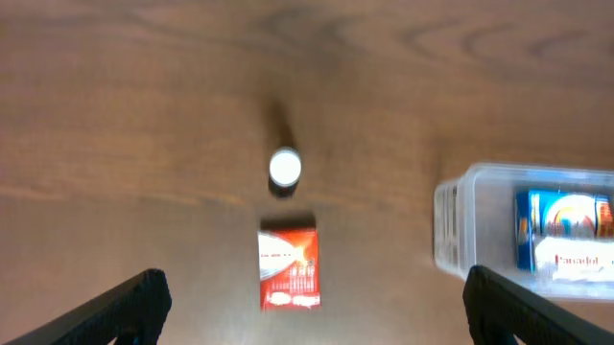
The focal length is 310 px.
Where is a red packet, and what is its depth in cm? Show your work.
Location: (286, 245)
Edges: (287, 230), (290, 308)
Size in pixels = sqrt((290 - 287)^2 + (308 - 230)^2) = 78 px
True size ≈ 8.6 cm
Distance from the camera = focal length * true size / size in pixels = 310 * 8.6 / 78 = 34.2 cm
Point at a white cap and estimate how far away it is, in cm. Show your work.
Location: (284, 166)
Edges: (285, 148), (285, 186)
Size in pixels = 186 - 148 = 38 px
True size ≈ 3.6 cm
Distance from the camera = focal length * true size / size in pixels = 310 * 3.6 / 38 = 29.4 cm
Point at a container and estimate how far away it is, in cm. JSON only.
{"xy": [493, 182], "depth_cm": 42.5}
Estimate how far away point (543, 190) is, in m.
0.40
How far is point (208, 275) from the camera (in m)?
0.38
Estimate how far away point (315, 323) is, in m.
0.38
